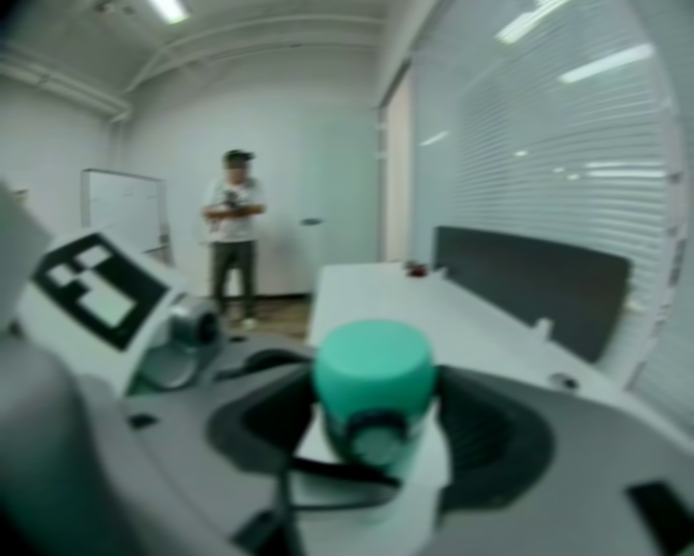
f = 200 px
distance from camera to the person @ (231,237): 1.7 m
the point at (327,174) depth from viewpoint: 2.0 m
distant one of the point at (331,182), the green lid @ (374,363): the point at (331,182)
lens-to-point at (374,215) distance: 2.2 m
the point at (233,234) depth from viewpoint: 1.6 m
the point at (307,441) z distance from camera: 0.2 m
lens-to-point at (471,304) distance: 0.6 m
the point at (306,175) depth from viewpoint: 2.0 m
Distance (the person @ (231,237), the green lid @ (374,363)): 1.9 m
